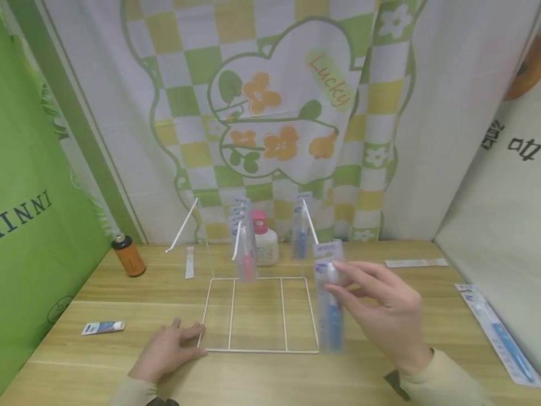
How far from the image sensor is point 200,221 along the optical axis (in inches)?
31.10

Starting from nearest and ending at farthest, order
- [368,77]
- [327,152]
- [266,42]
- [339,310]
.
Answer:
[339,310] → [266,42] → [368,77] → [327,152]

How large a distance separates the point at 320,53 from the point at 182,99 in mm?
300

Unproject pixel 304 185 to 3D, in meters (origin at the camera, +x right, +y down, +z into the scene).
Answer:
(0.085, -0.050, 0.720)

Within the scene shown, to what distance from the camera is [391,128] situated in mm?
655

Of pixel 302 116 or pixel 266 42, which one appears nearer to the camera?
pixel 266 42

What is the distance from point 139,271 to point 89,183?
32.9 centimetres

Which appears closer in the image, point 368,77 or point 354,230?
point 368,77

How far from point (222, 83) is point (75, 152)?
47.4cm

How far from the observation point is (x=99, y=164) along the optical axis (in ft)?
2.319

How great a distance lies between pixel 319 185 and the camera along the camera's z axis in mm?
717

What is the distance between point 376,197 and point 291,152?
10.77 inches

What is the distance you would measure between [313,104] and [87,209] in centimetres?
73.2

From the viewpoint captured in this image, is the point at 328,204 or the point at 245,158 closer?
the point at 245,158

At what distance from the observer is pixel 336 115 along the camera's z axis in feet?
1.951

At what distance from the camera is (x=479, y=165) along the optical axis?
2.426 ft

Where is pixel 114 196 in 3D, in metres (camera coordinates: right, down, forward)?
(-0.475, -0.022, 0.772)

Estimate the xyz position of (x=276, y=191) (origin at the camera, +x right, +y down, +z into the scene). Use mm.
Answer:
(15, -35, 754)

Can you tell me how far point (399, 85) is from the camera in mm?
584

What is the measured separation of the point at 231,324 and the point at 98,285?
43.3 centimetres

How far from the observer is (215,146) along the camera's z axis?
650 mm

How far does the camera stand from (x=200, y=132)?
0.631m

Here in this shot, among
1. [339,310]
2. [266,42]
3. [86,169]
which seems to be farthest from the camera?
[86,169]
